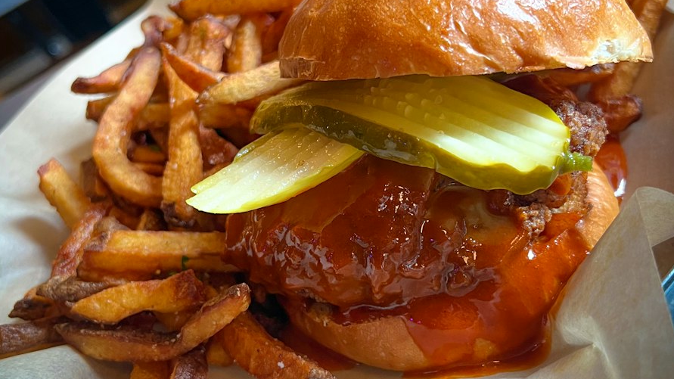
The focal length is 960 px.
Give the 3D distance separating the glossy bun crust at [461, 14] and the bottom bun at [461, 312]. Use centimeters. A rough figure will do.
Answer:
~9 centimetres
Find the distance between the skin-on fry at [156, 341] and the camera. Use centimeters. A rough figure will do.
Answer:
~31 centimetres
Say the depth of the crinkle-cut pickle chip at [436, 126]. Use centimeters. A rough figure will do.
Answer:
~27 centimetres
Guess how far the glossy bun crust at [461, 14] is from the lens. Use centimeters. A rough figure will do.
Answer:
~26 centimetres
